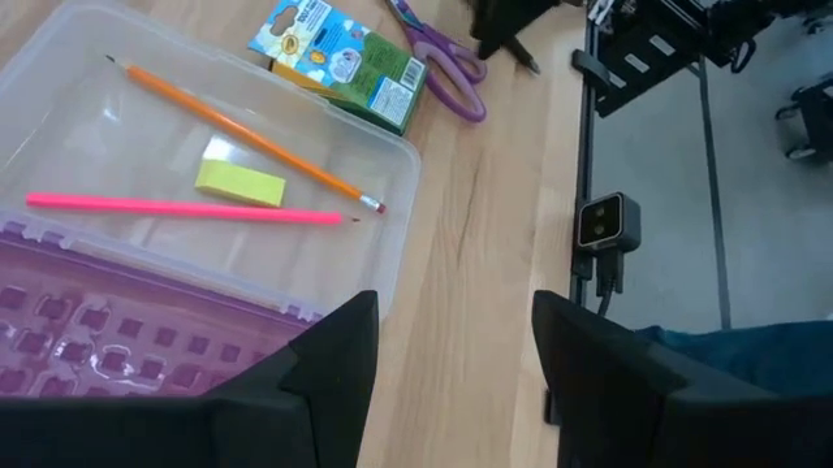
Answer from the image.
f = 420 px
Question: If the yellow eraser and the pink pencil at 42,200 traded places, would the pink pencil at 42,200 end up to the left or right of the yellow eraser?
Answer: Right.

Question: Which side of the pink pencil at 42,200, right or left in the image, would need padding to protect it from a sideways knock against the yellow eraser?
Answer: Right.

Question: Which edge of the photo, left or right, is the orange pencil at 139,76 nearer to?
Answer: Left.

